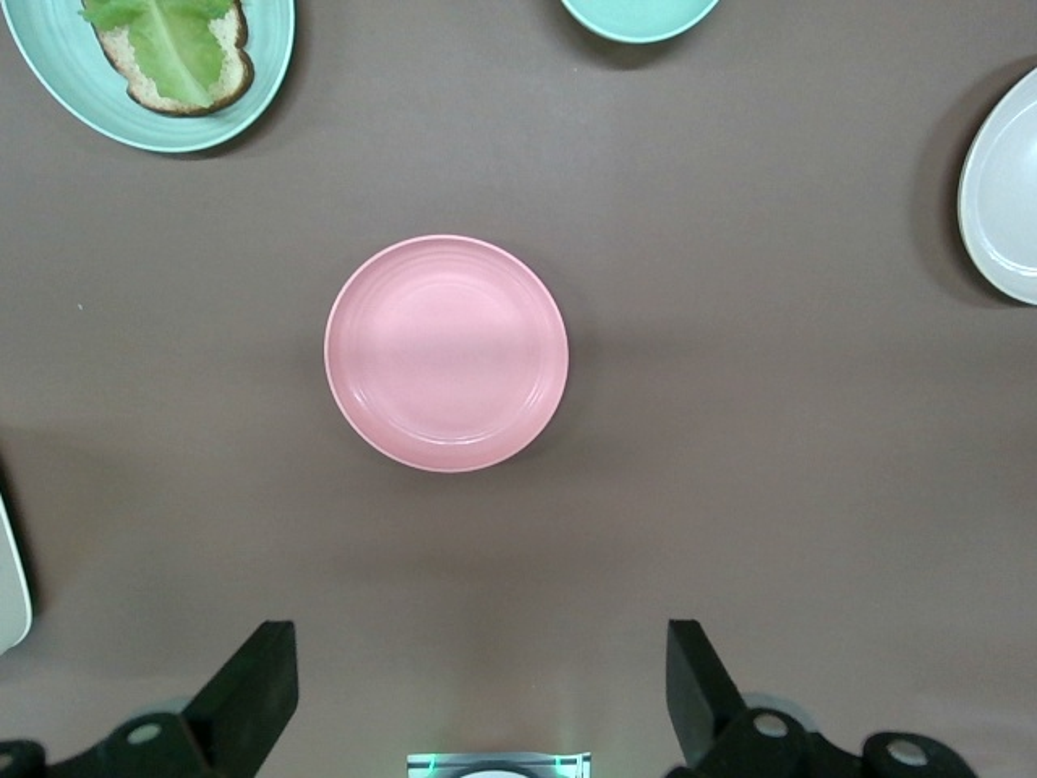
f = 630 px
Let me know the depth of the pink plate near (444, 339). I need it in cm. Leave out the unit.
53.4
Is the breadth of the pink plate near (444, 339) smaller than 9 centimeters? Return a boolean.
False
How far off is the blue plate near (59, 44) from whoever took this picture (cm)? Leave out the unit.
45.7
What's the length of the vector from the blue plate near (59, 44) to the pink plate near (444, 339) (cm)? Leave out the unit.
35.2
